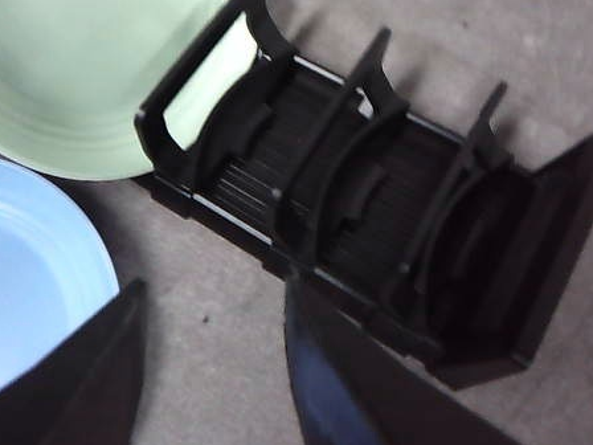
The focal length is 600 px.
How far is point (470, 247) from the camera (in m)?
0.296
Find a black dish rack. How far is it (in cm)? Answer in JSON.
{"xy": [445, 245], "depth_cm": 28.7}
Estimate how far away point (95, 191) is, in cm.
32.9
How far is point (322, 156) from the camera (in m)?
0.322
